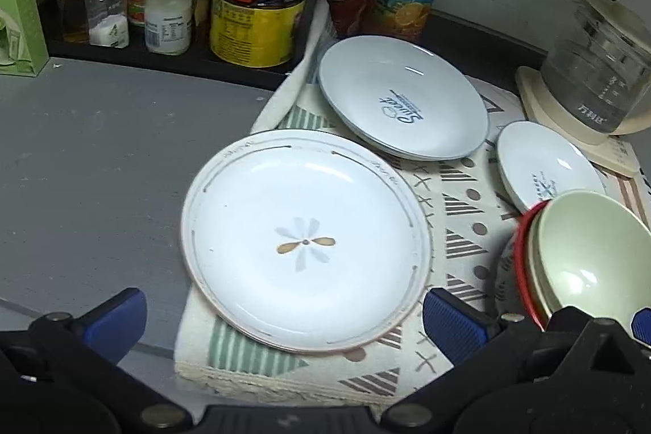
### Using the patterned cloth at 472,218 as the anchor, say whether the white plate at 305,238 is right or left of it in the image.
left

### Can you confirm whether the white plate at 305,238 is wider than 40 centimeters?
no

